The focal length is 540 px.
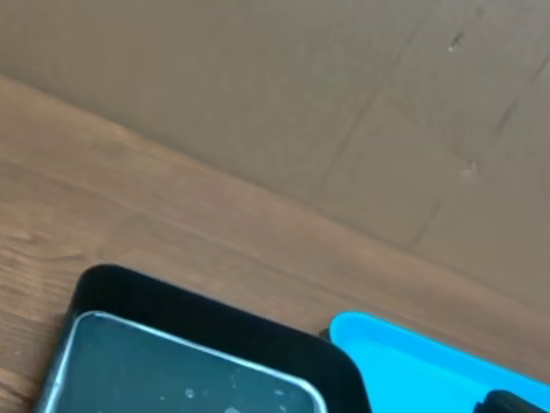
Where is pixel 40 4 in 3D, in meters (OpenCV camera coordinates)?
(-0.248, -0.214, 0.548)

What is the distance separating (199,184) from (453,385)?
307 millimetres

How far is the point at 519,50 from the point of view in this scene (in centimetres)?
59.8

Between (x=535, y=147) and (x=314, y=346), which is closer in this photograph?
(x=314, y=346)

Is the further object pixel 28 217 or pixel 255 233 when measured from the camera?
pixel 255 233

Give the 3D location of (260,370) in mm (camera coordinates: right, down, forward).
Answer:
(-11, 109, 352)

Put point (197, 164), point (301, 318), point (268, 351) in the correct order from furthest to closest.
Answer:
1. point (197, 164)
2. point (301, 318)
3. point (268, 351)

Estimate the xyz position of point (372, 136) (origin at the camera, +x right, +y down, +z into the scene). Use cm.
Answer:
(10.8, -7.9, 63.0)

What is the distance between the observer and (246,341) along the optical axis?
348 millimetres

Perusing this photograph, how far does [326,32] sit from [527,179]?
29.7 cm

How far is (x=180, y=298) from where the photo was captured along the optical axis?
33.1 cm

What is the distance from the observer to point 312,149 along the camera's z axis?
0.633 meters

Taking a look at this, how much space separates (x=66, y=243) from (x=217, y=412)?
167mm

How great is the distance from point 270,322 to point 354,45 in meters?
0.352

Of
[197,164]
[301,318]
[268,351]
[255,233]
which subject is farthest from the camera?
[197,164]

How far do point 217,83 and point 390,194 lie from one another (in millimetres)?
244

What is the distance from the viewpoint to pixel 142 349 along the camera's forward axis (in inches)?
12.48

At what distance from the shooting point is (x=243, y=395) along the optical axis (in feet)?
1.071

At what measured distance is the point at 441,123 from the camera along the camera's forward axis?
62.8cm

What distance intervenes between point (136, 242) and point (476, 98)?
0.410 m

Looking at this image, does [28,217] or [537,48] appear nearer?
[28,217]

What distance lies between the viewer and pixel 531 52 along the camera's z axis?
599 mm

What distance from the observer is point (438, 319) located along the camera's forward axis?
0.566 m
